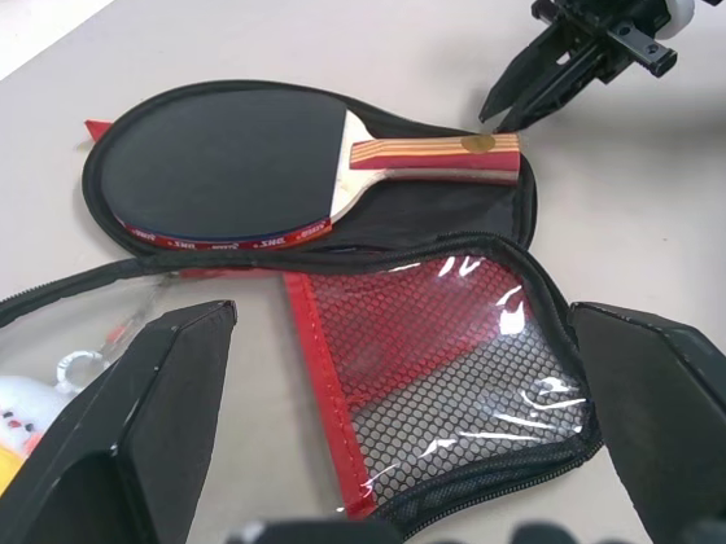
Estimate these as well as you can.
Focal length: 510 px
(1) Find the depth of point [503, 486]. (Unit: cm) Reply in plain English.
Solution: Its depth is about 18 cm.
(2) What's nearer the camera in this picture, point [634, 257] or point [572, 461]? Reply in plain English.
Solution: Point [572, 461] is the nearer one.
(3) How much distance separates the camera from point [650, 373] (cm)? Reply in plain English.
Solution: The depth is 8 cm.
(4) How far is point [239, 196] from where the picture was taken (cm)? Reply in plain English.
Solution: That's 29 cm.
